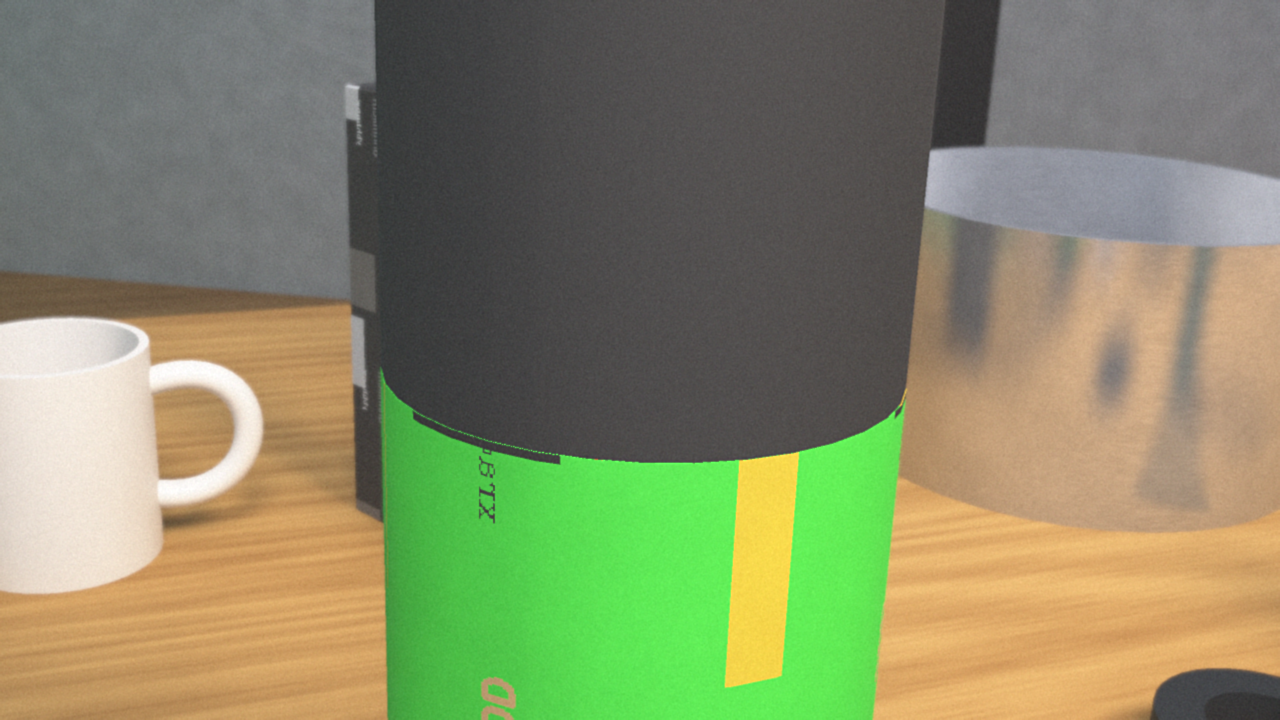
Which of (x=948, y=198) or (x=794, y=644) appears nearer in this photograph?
(x=794, y=644)

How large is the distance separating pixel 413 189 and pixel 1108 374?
0.393 metres

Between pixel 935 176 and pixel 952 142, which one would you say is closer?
pixel 935 176

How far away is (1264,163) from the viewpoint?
301.8 centimetres

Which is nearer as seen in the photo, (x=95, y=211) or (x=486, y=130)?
(x=486, y=130)

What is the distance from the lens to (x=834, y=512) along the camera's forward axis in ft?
0.718

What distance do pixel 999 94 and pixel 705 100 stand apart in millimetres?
3014

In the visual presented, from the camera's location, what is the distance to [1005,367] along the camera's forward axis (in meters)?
0.556

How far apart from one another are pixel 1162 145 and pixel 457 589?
3.072 meters

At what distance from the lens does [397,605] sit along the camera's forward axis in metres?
0.238

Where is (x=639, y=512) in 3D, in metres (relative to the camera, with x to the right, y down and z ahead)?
(0.000, 0.022, 0.207)

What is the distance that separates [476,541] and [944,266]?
1.250ft

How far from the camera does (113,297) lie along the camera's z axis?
337.9 centimetres

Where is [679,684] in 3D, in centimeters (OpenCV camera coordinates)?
(0.6, 4.8, 21.6)

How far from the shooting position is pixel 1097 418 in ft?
1.798

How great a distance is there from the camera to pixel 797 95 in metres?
0.192

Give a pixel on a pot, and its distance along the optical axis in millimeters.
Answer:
[1097,340], 538 millimeters

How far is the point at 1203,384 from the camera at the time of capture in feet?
1.779
